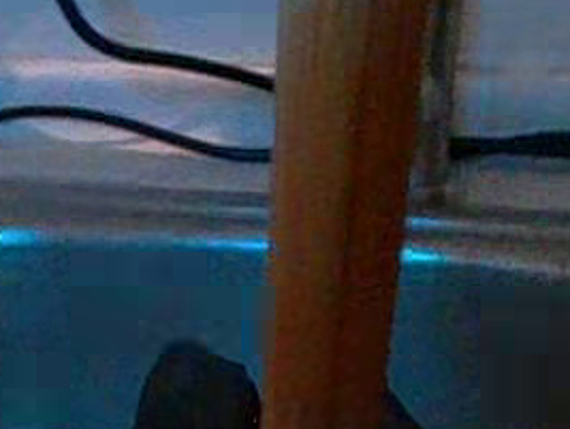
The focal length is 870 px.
### Tell me how far into the scene the spot at pixel [146, 43] sits, measured from the camera.
Close to 386 millimetres.

### At which pixel can you see the stick, and how far away, in millimetres?
[351, 195], 57 millimetres

### What's the spatial distance between the spot at pixel [18, 259] and the spot at pixel [477, 220]?
Estimated: 173 millimetres.

